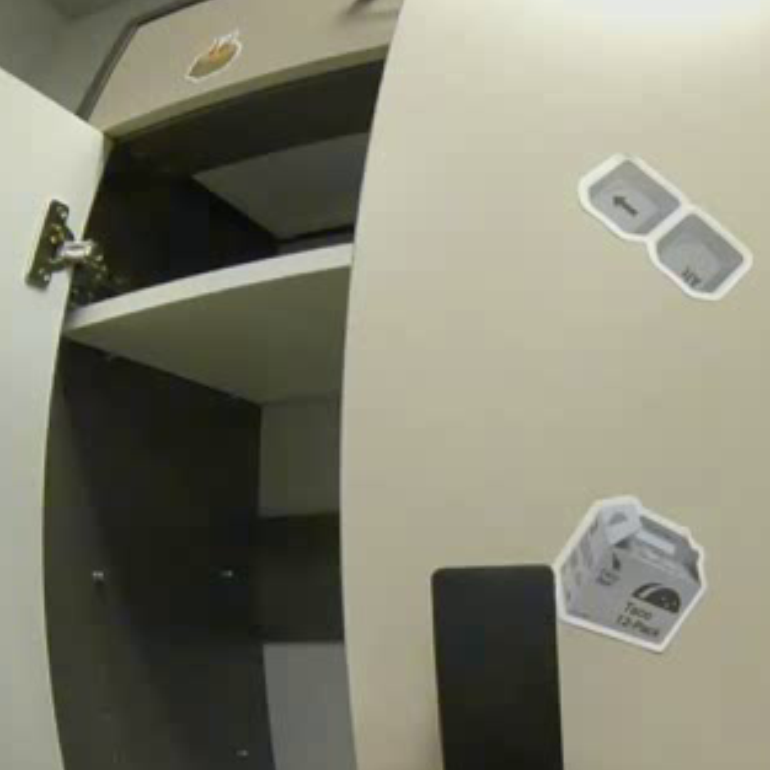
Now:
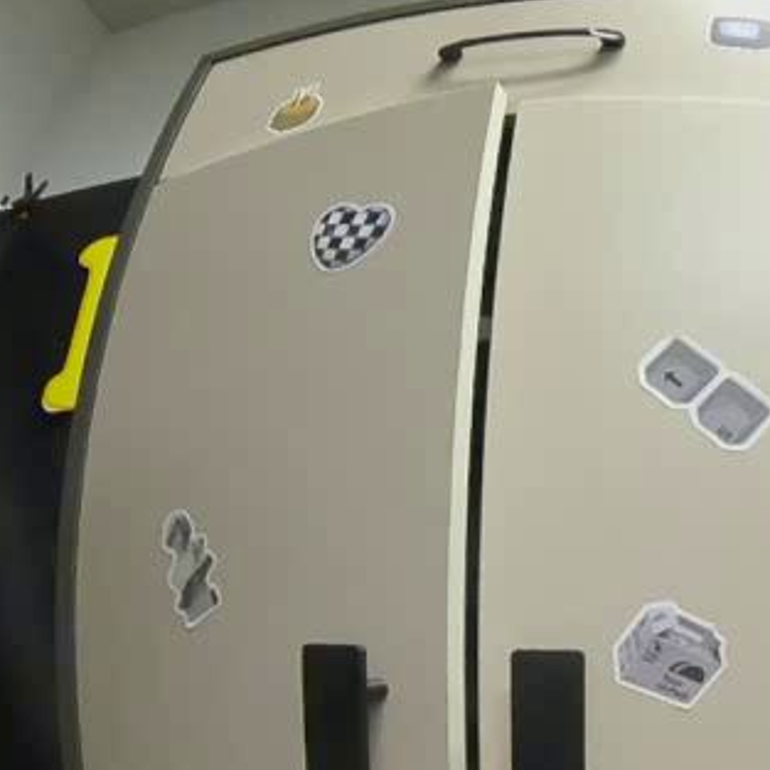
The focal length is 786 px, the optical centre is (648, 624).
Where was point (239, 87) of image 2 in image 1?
[163, 43]
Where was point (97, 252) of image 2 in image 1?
hidden
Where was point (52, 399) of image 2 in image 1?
hidden
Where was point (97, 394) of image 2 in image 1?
moved
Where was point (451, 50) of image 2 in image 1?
out of view
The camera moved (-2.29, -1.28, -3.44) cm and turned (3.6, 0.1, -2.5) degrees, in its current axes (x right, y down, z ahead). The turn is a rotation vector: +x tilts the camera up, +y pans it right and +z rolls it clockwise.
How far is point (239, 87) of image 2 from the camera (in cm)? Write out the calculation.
In image 1: (163, 43)
Lens distortion: too large to triangulate
Depth ≈ 34.7 cm
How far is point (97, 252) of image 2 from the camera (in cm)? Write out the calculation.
In image 1: hidden, so can't triangulate
Depth ≈ 75.7 cm
